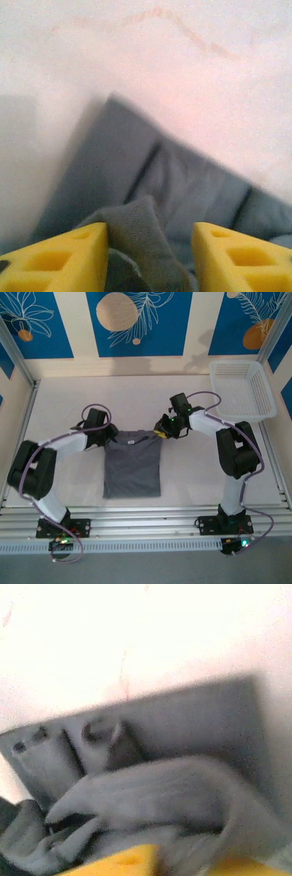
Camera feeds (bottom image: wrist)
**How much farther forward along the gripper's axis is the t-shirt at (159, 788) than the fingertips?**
3.6 cm

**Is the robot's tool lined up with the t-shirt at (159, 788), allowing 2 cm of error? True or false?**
true

